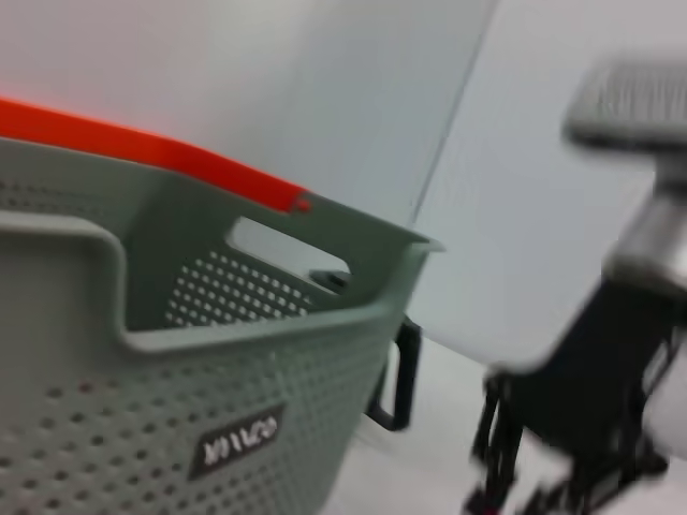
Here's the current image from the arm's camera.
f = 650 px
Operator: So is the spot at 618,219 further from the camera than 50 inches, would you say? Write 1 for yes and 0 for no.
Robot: 0
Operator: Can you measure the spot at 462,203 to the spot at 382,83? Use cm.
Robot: 26.0
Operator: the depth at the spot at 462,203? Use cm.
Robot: 94.7
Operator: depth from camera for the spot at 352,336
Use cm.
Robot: 33.7
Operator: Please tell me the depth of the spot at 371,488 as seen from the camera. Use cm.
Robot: 48.3
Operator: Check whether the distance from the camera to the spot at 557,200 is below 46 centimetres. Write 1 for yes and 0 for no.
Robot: 0
